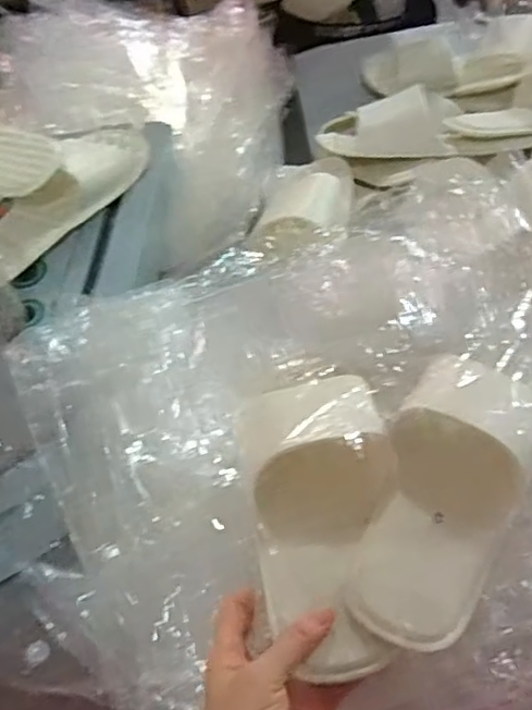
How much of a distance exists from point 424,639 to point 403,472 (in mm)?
116

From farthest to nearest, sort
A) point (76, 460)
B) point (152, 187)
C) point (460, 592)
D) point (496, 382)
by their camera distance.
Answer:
point (152, 187) > point (76, 460) > point (496, 382) > point (460, 592)

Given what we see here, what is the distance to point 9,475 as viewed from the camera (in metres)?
0.492

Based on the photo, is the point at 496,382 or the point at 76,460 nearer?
the point at 496,382

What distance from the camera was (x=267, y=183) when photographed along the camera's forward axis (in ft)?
2.409

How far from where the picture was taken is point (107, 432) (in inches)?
20.17

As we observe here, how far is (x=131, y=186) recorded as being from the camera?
733 millimetres

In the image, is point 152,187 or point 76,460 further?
point 152,187

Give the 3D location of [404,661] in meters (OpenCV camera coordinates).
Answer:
(0.095, 0.209, 0.433)

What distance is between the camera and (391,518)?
17.30 inches

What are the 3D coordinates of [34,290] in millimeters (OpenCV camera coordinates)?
(-207, -57, 669)

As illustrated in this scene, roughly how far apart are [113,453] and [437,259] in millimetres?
290

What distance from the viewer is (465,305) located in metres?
0.523

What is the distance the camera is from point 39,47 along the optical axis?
2.832ft

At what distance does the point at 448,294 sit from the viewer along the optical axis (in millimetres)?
527

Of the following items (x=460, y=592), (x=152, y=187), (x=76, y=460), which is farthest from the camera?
(x=152, y=187)

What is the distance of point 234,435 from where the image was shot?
1.706 feet

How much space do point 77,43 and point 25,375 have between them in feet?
1.808

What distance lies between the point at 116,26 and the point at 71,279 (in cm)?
40.9

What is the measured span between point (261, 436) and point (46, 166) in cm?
35.2

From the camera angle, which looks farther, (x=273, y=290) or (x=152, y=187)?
(x=152, y=187)

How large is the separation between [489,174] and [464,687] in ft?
1.255

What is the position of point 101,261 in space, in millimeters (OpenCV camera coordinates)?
(-153, -88, 695)
